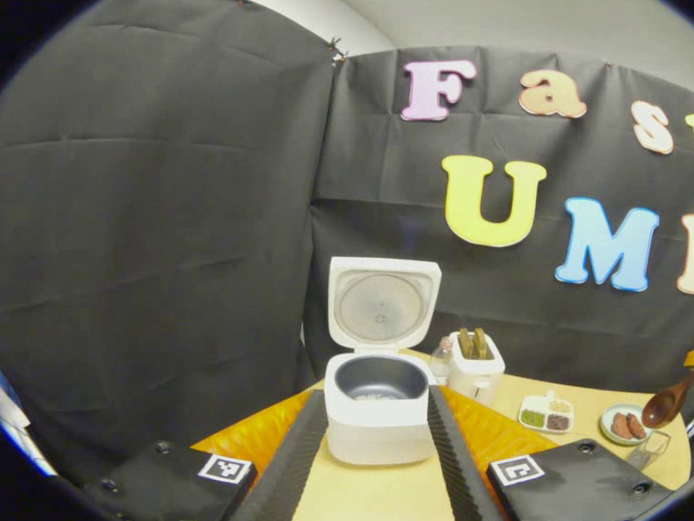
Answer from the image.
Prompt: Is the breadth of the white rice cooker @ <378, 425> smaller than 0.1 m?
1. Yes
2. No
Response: 2. No

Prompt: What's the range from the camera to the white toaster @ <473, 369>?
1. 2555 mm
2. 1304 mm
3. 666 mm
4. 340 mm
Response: 3. 666 mm

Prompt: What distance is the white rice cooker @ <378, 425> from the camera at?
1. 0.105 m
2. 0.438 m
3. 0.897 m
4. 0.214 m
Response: 2. 0.438 m

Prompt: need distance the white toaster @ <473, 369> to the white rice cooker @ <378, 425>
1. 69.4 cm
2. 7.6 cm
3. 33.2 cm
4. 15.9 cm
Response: 3. 33.2 cm

